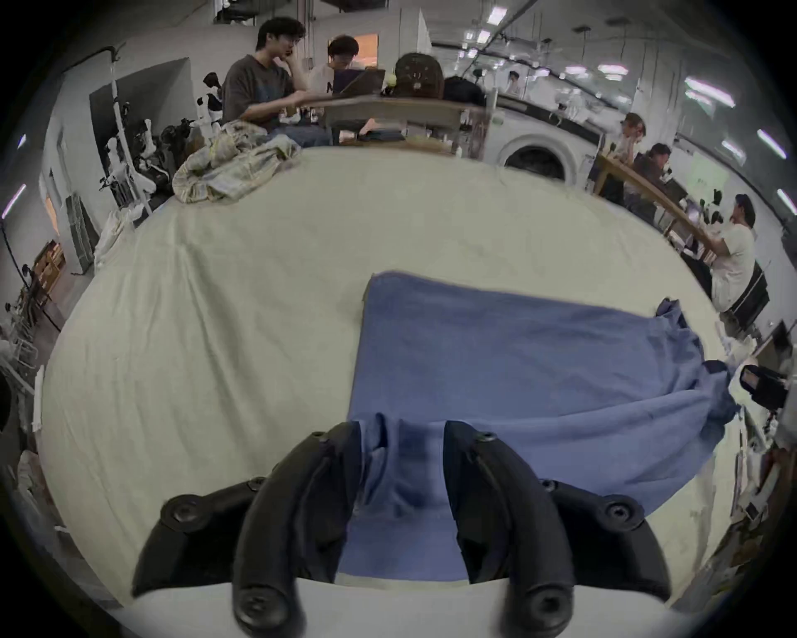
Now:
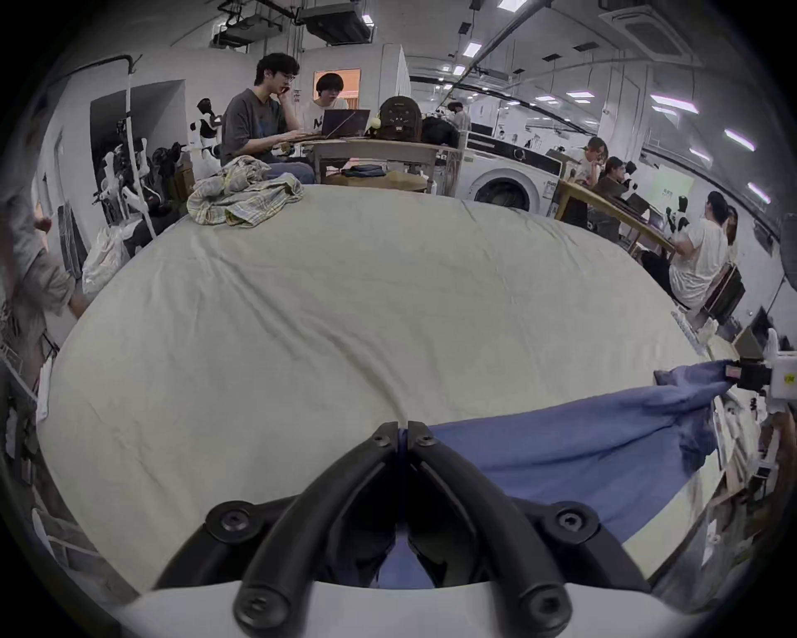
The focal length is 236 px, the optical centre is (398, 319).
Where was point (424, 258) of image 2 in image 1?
[440, 237]
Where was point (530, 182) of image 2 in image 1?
[567, 152]
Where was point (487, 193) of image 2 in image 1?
[517, 162]
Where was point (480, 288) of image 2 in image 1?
[519, 287]
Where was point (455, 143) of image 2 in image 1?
[482, 103]
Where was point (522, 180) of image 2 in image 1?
[558, 149]
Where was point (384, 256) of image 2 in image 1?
[384, 235]
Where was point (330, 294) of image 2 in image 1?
[299, 295]
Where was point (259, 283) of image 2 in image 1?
[218, 277]
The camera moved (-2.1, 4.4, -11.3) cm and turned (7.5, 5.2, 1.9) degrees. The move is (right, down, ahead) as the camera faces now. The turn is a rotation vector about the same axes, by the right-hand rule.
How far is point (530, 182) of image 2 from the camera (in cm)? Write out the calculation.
Match in image 1: (567, 152)
Lens distortion: too large to triangulate
Estimated depth: about 104.5 cm
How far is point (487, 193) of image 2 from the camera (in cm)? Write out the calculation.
Match in image 1: (517, 162)
Lens distortion: too large to triangulate
Estimated depth: about 115.4 cm
